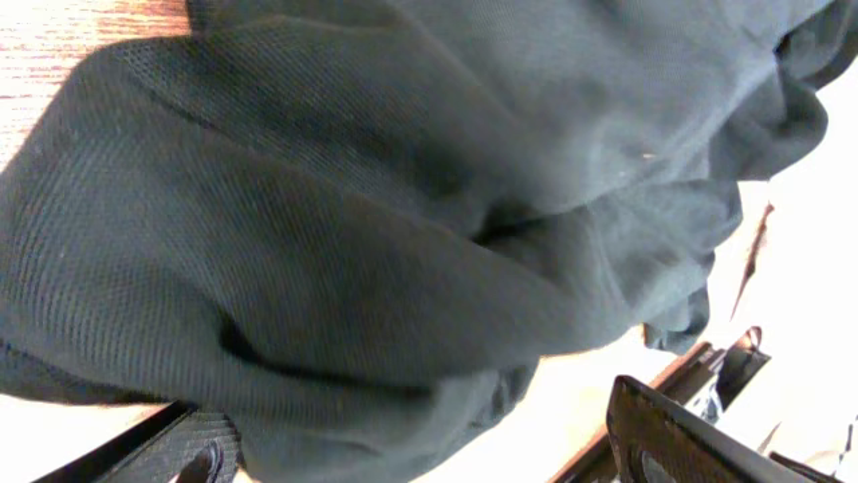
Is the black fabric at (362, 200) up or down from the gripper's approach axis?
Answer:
up
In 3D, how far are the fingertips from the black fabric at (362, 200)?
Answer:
1.8 inches
